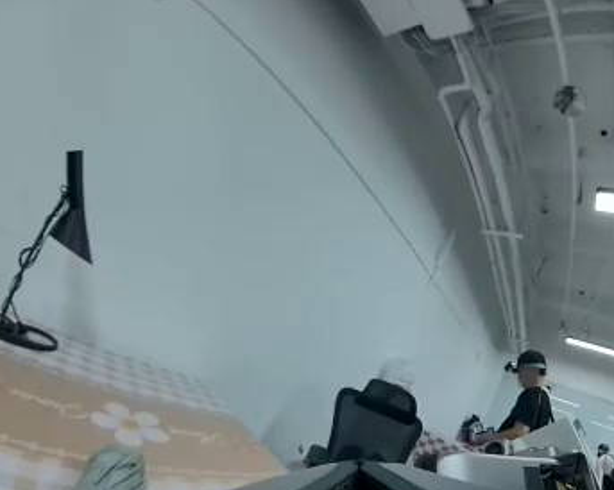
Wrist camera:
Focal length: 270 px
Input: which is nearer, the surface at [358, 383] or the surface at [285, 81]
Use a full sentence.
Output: Of the surface at [285, 81] and the surface at [358, 383], the one nearer the lens is the surface at [285, 81].
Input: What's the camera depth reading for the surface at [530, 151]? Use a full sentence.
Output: Looking through the camera, the surface at [530, 151] is about 2.21 m away.
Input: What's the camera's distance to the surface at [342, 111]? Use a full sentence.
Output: Seen from the camera, the surface at [342, 111] lies at a depth of 1.62 m.
